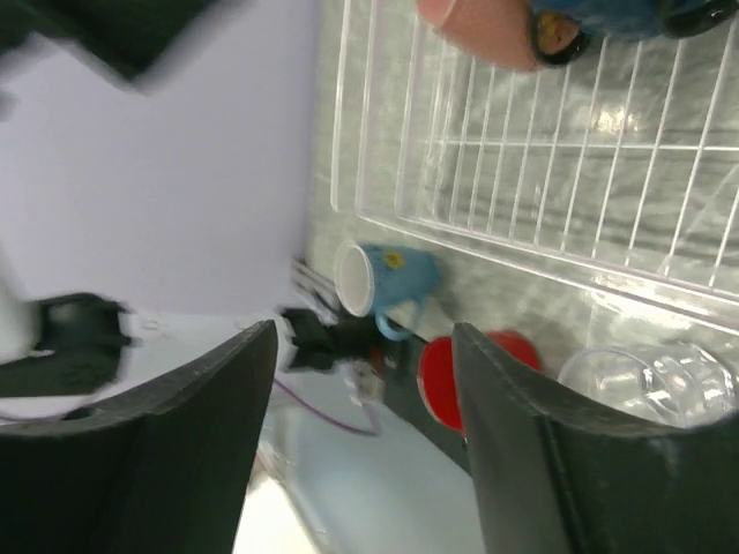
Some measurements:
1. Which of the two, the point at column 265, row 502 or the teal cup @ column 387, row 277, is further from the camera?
the point at column 265, row 502
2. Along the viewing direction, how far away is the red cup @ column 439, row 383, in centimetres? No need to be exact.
46 centimetres
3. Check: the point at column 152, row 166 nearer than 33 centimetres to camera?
no
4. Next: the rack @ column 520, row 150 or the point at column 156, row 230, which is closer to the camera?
the rack @ column 520, row 150
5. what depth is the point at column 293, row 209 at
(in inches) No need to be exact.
35 inches
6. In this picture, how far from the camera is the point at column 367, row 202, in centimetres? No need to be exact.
68 centimetres
